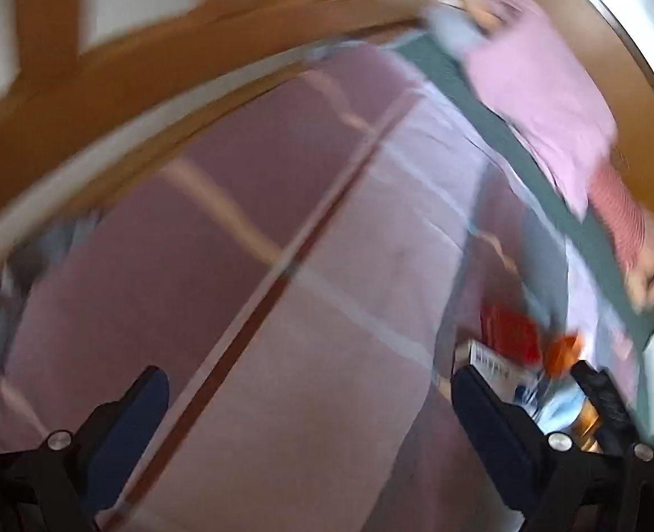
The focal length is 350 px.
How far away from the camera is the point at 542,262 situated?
1.584ft

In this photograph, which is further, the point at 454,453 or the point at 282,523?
the point at 454,453

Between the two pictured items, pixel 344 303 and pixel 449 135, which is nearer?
pixel 344 303

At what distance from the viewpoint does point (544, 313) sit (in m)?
0.432

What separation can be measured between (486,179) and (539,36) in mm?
494

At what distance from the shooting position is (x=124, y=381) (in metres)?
0.166

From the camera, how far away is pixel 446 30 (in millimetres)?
638

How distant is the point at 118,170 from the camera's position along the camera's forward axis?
24.8 cm

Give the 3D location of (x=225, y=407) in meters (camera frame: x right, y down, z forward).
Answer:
(-0.062, 0.087, 0.194)

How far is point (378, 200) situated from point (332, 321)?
13.6cm

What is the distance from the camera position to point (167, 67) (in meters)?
0.181

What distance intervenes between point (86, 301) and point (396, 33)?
0.698 meters

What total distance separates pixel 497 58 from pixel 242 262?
2.295 feet

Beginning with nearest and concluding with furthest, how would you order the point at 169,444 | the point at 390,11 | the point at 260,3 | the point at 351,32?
1. the point at 169,444
2. the point at 260,3
3. the point at 351,32
4. the point at 390,11

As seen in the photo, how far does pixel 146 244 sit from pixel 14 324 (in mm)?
101

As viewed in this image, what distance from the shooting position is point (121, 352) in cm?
16.9

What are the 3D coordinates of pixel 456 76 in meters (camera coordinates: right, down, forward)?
(0.279, -0.401, 0.623)

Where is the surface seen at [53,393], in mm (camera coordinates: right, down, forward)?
(-152, 72, 140)

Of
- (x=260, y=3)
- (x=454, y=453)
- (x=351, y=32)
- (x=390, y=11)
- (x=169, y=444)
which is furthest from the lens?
(x=390, y=11)

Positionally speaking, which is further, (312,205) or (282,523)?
(312,205)

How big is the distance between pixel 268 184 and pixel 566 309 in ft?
1.700

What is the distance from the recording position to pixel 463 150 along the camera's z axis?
47.1 cm

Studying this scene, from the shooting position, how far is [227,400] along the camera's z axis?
19.6 centimetres
